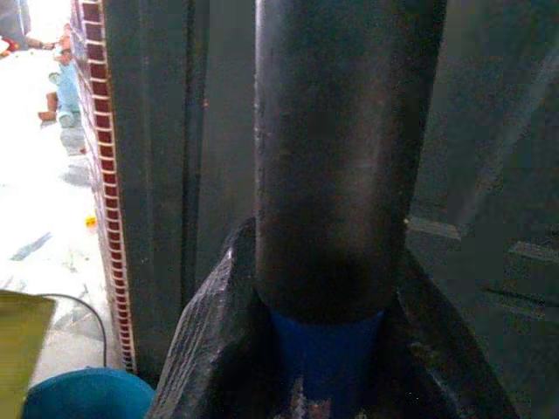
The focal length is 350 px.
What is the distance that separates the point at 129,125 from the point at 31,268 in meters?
0.936

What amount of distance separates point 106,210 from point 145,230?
0.062m

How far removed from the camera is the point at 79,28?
0.367m

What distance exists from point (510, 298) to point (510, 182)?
8.00 inches

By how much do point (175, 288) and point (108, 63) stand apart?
15.11 inches

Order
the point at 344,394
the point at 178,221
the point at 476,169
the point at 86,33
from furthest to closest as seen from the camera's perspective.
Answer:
the point at 178,221
the point at 476,169
the point at 86,33
the point at 344,394

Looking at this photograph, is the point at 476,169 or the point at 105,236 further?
the point at 105,236

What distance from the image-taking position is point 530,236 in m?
0.472

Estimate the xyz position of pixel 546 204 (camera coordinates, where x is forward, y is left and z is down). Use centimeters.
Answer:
(44.5, -33.2, 0.1)

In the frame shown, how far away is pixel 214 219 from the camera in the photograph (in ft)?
1.724

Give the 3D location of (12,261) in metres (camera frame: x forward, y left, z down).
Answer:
(1.097, 0.833, 0.178)

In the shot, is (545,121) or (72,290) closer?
(545,121)

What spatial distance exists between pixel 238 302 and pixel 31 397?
726 mm

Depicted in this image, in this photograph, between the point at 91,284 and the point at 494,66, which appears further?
the point at 91,284

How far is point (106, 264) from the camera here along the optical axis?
0.614 m

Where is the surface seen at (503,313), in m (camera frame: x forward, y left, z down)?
(0.552, -0.347, 0.171)

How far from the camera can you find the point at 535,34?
1.163 feet

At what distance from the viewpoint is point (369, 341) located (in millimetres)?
62

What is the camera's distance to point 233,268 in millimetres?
68

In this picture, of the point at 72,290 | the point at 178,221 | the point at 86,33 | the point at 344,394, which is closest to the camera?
the point at 344,394

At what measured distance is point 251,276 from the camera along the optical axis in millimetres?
66

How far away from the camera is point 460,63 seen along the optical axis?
1.242 feet

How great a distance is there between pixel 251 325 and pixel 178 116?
1.374 feet
